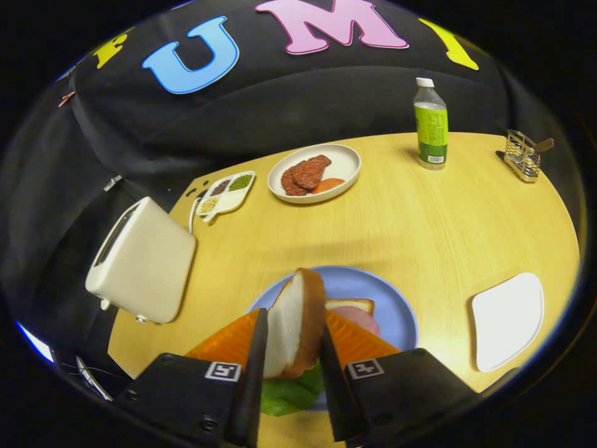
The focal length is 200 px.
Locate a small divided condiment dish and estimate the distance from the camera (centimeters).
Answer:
(226,191), 47.8 centimeters

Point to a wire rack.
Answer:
(523, 154)

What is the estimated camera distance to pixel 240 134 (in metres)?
0.58

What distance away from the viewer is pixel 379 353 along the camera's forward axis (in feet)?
0.25

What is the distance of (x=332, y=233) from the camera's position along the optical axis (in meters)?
0.30

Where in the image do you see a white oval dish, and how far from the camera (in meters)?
(344, 168), 0.408 meters

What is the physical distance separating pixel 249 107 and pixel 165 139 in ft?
1.17

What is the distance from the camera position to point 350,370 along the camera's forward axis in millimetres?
59

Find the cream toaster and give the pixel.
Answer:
(142, 261)

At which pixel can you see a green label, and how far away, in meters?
(430, 124), 0.252 meters

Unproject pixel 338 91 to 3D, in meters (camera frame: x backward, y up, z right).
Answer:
(-0.434, 0.415, 0.112)

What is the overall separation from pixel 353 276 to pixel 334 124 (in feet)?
1.65

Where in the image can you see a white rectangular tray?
(509, 320)

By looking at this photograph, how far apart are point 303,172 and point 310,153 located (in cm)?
10.8

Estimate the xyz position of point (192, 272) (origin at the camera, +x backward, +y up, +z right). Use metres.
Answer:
(-0.337, -0.103, -0.199)

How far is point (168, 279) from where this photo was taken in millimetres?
277

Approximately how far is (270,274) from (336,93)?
538mm

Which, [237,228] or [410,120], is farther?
[410,120]

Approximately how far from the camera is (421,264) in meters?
0.22

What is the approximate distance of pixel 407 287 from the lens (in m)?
0.21

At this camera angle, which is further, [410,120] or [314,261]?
[410,120]

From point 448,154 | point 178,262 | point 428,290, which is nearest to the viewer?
point 428,290

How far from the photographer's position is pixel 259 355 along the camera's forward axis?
0.08 m
